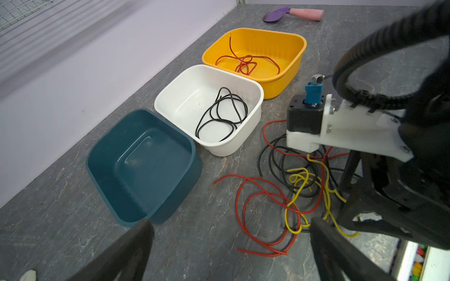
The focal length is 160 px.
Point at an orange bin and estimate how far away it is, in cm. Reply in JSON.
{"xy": [282, 46], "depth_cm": 40.8}
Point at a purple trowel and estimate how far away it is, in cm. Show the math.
Pixel: (310, 14)
Endpoints: (266, 14), (323, 12)
Size in the image = sqrt((323 - 266)^2 + (14 - 12)^2) = 57 px
True size: about 19.0 cm
Depth = focal length * true size / size in the image = 160 * 19.0 / 57 = 53.3 cm
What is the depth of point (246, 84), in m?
0.34
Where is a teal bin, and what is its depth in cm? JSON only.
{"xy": [144, 162], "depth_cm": 37.1}
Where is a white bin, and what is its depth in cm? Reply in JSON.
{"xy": [188, 96], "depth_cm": 44.3}
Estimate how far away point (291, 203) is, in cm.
24.8
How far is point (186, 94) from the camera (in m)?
0.44
